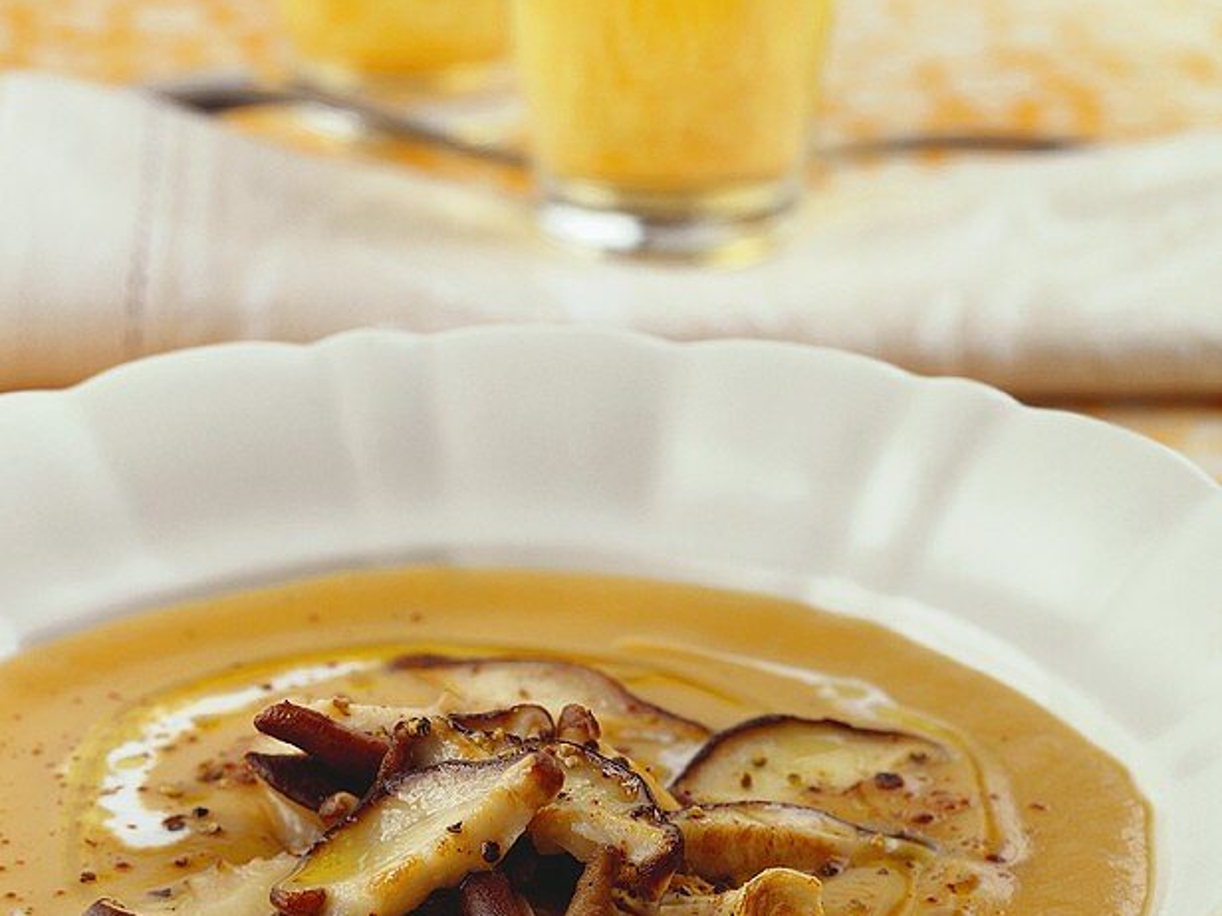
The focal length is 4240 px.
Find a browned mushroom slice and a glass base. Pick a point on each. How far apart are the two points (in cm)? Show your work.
Browned mushroom slice: at (848, 778), depth ≈ 54.6 cm
Glass base: at (673, 225), depth ≈ 75.2 cm
Gap in the image plane ≈ 9.2 cm
Depth gap = 75.2 - 54.6 = 20.6 cm
Total distance = √(gap in the image plane² + depth gap²) = √(9.2² + 20.6²) = 22.6 cm
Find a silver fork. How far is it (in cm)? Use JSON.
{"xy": [508, 155], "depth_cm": 79.8}
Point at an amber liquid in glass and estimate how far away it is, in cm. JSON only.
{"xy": [673, 78], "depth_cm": 73.5}
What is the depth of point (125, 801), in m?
0.55
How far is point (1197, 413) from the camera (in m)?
0.73
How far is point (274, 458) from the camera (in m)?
0.61
